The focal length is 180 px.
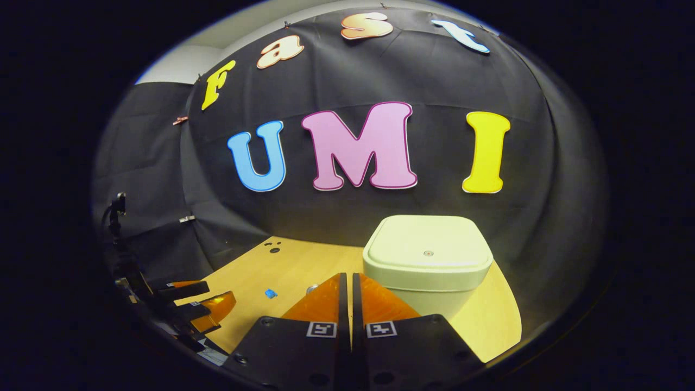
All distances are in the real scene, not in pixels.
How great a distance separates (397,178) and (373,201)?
0.396 ft

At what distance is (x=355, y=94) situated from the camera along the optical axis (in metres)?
0.432

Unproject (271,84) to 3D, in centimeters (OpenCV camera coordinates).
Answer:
(-28.1, -48.5, 46.2)

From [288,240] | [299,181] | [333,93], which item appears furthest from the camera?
[288,240]

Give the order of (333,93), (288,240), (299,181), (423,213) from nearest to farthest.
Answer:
(333,93) < (423,213) < (299,181) < (288,240)

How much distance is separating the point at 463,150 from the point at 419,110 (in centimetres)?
18.5

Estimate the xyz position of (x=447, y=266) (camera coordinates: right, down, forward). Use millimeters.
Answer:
(131, 98, 188)

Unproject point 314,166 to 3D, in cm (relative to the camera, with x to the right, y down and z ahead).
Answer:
(-11.2, -13.2, 57.8)

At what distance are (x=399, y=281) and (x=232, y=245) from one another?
3.374ft

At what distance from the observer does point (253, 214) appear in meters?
0.797

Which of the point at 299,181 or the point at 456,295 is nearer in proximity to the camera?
the point at 456,295

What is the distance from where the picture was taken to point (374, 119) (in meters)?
0.452

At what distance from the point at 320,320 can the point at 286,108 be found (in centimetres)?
63.8

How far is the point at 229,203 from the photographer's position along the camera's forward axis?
76.0cm

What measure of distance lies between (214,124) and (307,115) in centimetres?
45.7

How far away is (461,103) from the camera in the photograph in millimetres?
348

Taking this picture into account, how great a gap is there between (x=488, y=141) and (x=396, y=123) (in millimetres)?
299

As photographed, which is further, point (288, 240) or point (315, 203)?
point (288, 240)

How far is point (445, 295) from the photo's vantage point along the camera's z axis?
0.194 m

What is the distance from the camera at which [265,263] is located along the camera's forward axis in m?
0.670

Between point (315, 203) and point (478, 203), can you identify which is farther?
point (315, 203)

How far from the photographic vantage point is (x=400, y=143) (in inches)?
18.24

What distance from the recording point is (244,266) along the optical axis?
2.096ft
